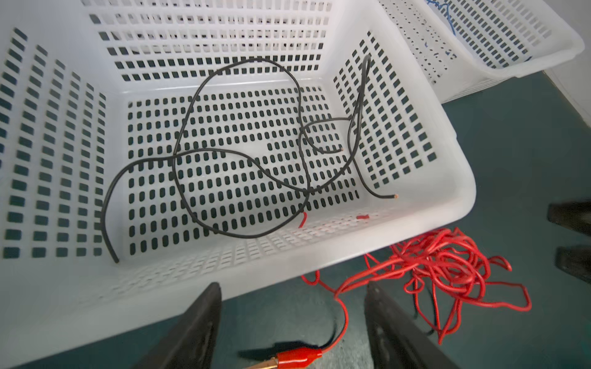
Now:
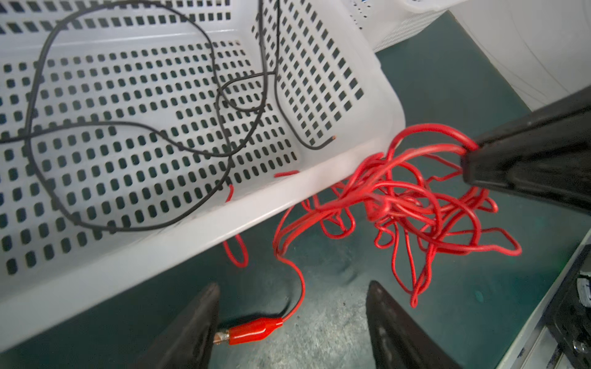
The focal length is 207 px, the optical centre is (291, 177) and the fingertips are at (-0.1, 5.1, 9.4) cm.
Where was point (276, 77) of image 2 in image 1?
[350, 123]
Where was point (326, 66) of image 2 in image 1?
[402, 126]
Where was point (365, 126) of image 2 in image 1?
[435, 189]
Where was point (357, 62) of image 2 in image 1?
[434, 130]
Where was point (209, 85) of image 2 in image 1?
[294, 124]
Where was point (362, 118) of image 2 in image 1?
[432, 180]
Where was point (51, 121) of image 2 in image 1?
[186, 141]
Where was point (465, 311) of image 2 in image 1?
out of view
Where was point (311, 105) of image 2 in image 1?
[380, 154]
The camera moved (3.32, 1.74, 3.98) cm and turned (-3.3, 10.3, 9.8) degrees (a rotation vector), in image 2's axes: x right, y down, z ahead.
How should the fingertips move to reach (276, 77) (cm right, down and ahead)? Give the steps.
Same point in image 1: (350, 123)
Lens distortion: small, but non-square pixels can throw off triangulation
Estimated depth: about 24.3 cm
Right of the camera: about -1.8 cm
Down from the camera: about -11.0 cm
Offset = (right, down, depth) - fingertips = (-1.8, -11.0, 24.3) - (-0.1, 5.1, 9.4) = (-1.7, -16.1, 14.9) cm
If I closed now, would that point be between the fingertips? no
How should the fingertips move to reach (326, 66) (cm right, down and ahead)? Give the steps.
Same point in image 1: (402, 126)
Lens distortion: small, but non-square pixels can throw off triangulation
Estimated depth: about 20.1 cm
Right of the camera: about 3.4 cm
Down from the camera: about -10.1 cm
Offset = (right, down, depth) - fingertips = (3.4, -10.1, 20.1) - (-0.1, 5.1, 9.4) = (3.5, -15.2, 10.7) cm
If I closed now, would that point be between the fingertips? no
